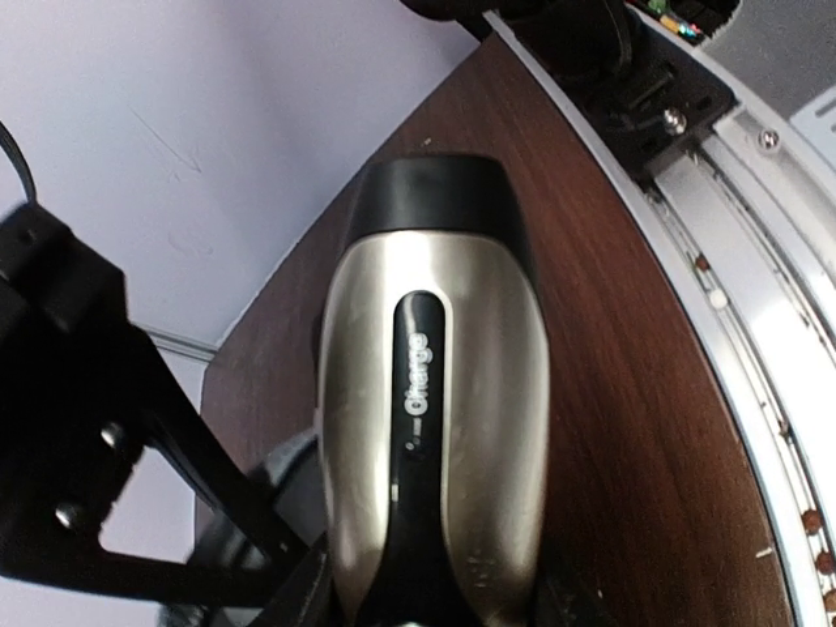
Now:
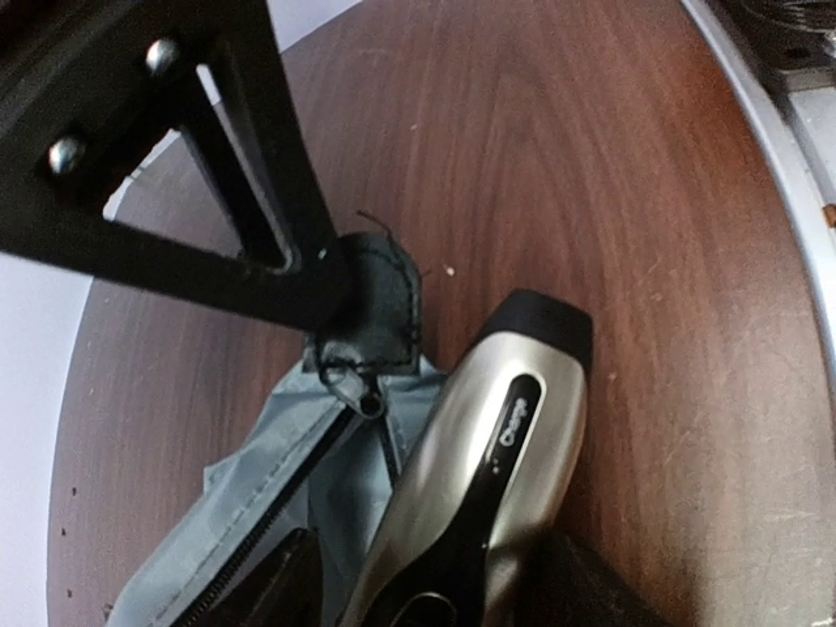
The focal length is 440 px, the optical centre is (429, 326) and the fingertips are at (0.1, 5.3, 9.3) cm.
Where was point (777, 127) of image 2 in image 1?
[648, 211]
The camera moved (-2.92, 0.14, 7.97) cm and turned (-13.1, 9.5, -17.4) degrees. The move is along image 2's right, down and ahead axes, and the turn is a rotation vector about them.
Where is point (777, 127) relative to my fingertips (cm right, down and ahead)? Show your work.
Same point in image 1: (648, 211)
Lens distortion: too large to triangulate
Estimated depth ≈ 10.8 cm
Right of the camera ≈ 12.0 cm
Down from the camera ≈ -6.9 cm
From the fingertips = (right, down, depth) − fingertips = (12.0, -6.9, 10.8) − (0.1, 5.3, 9.3) = (11.9, -12.2, 1.5) cm
Between the fingers? no
